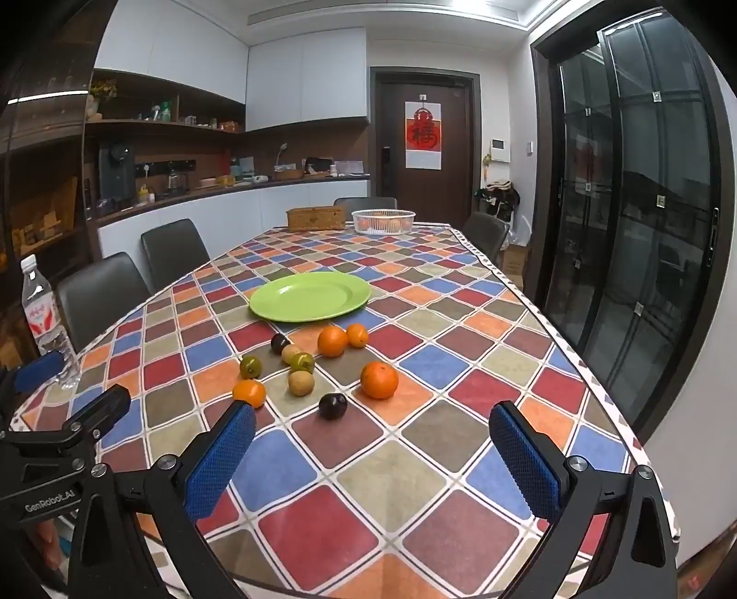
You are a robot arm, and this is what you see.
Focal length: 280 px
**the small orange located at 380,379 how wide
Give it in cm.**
3.9cm.

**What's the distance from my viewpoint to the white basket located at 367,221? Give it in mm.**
1054mm.

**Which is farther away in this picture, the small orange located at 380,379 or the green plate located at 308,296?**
The green plate.

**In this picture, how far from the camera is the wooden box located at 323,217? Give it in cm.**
114.9cm.

